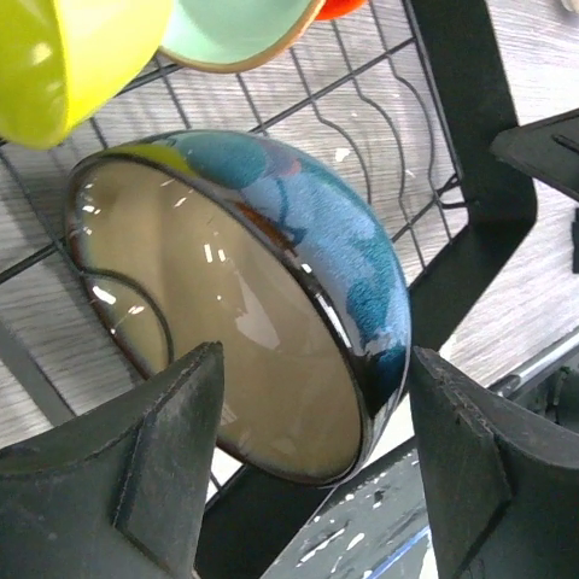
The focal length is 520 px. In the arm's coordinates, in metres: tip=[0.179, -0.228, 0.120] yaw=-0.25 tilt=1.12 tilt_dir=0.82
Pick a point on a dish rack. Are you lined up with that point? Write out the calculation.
Dish rack: at (385, 95)
Where the gripper would land if lowered vertically: (314, 355)
Error right in the image: about 0.154 m
Error up in the image: about 0.150 m
Image right, in the arm's axes = (cos(yaw), sin(yaw)) = (cos(-0.25), sin(-0.25)) = (0.969, -0.247)
Image up, in the arm's axes = (-sin(yaw), cos(yaw)) = (0.247, 0.969)
Move = error right * image right + error up * image up = 0.154 * (0.969, -0.247) + 0.150 * (0.247, 0.969) = (0.186, 0.107) m
Goal = tip + move = (0.179, -0.228) + (0.186, 0.107) = (0.365, -0.121) m
Distance to move = sqrt(0.186^2 + 0.107^2) = 0.215 m
Lined up (within 0.02 m)? 0.215 >= 0.02, so no
